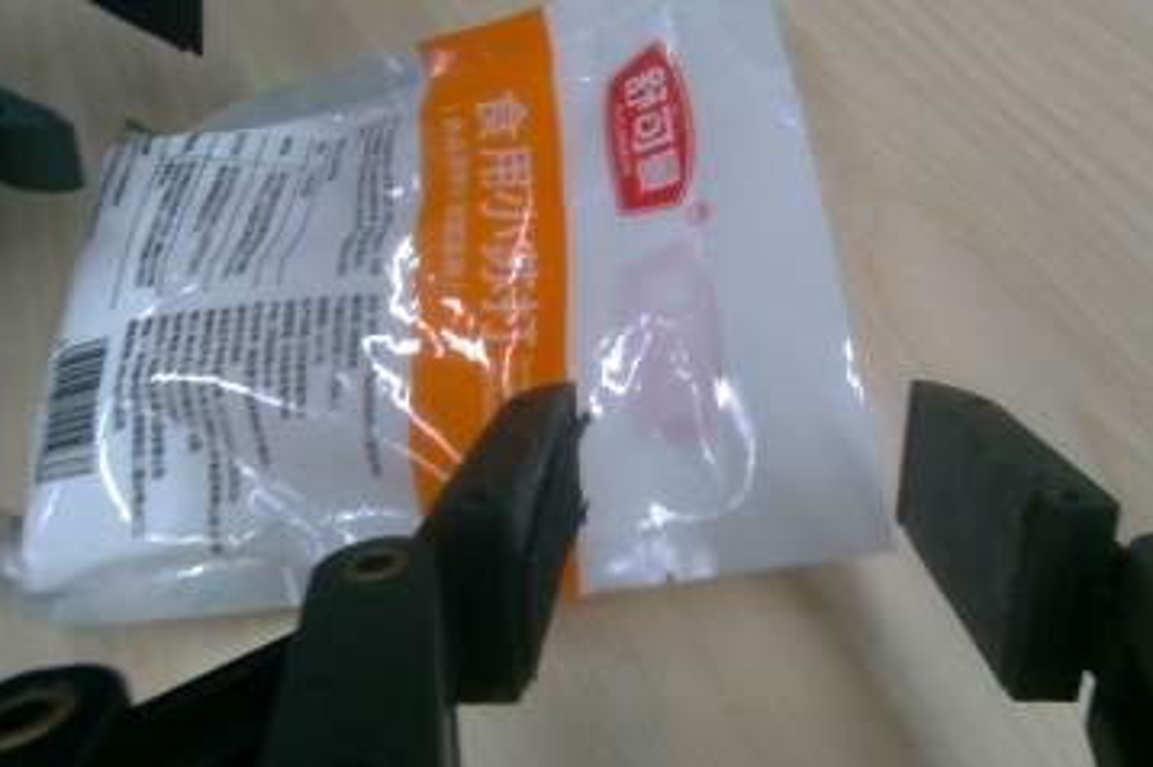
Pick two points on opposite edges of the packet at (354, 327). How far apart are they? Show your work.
Real span ~ 17.8 cm
Opposite edges: (51, 369), (833, 261)
Span in the image = sqrt((833 - 51)**2 + (369 - 261)**2) = 789 px
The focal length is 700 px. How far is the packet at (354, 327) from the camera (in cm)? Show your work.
Distance = focal length * real span / span in the image = 700 * 17.8 / 789 = 15.8 cm
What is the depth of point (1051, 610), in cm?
7.2
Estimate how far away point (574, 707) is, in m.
0.143
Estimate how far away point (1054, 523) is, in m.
0.070
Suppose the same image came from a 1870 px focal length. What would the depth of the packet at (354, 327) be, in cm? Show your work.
Distance = focal length * real span / span in the image = 1870 * 17.8 / 789 = 42.2 cm
